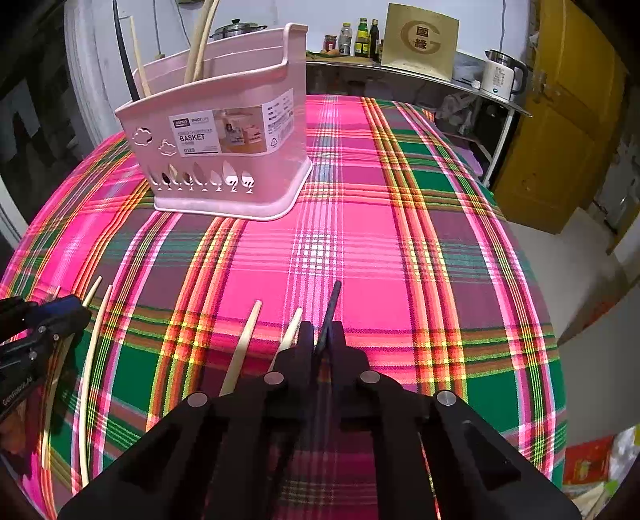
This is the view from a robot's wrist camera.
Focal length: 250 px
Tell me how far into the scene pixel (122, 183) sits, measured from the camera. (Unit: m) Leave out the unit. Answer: 0.237
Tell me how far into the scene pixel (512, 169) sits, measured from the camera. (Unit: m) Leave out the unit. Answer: 0.927
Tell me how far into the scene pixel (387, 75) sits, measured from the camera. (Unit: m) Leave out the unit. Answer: 0.963
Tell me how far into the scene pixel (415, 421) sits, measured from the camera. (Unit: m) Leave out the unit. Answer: 0.060
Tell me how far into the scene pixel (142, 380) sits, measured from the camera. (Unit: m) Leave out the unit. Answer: 0.105
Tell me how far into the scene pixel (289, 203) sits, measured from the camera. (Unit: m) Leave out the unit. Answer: 0.186
